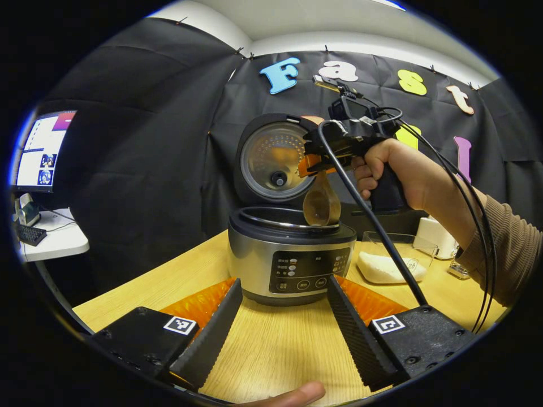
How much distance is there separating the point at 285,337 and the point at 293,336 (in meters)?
0.010

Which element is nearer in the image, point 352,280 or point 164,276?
point 164,276

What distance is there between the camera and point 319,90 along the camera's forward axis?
72.1 centimetres

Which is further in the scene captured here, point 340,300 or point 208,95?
point 208,95

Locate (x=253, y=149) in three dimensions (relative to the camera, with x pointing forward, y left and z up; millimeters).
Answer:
(359, 40, 128)

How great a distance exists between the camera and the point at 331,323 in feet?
0.630

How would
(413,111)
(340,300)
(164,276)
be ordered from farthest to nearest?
(413,111), (164,276), (340,300)

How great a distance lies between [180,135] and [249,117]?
35.3 centimetres

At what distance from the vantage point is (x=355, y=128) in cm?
16.9

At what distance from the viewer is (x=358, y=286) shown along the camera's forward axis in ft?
0.351

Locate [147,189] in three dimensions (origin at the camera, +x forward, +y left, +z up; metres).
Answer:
(0.644, 0.540, 0.069)

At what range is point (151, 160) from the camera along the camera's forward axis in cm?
63.5

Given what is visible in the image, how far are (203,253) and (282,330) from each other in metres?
0.292

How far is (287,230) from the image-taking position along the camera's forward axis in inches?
8.98

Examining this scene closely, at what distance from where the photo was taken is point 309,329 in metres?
0.180

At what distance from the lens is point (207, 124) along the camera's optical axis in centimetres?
80.2

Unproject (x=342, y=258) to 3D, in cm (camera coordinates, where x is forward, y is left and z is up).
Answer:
(22.7, -9.9, -8.9)

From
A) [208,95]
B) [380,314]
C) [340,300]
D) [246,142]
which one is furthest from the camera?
[208,95]

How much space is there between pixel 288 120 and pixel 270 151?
0.285 feet

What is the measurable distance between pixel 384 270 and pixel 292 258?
25.2 cm

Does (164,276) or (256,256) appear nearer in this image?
(256,256)

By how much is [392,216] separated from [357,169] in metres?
0.585

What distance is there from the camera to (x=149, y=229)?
2.162ft
